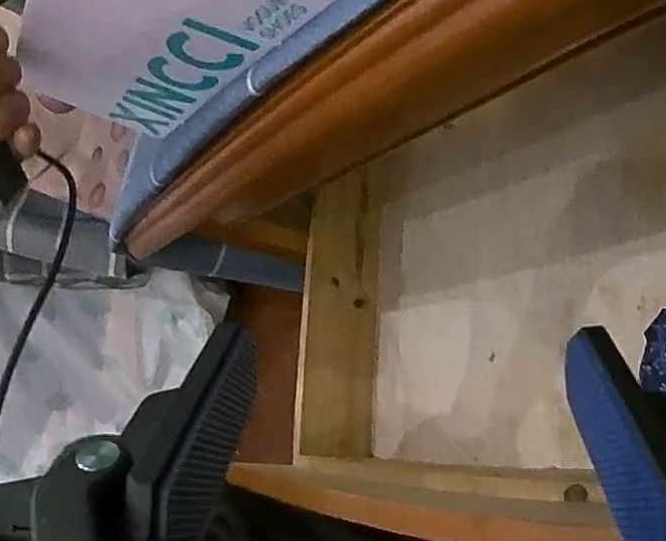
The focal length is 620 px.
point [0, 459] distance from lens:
1.23 meters
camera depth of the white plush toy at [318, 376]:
no white plush toy in this image
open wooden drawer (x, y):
[558, 239]
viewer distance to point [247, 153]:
0.29 meters
